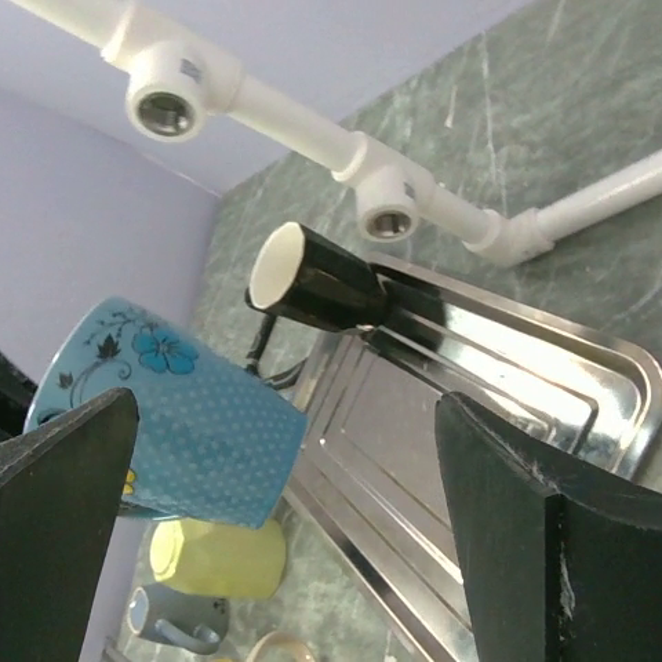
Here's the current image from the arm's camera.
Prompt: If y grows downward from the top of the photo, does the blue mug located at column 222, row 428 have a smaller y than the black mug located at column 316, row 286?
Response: no

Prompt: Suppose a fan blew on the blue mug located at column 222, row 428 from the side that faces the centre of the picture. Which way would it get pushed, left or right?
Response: left

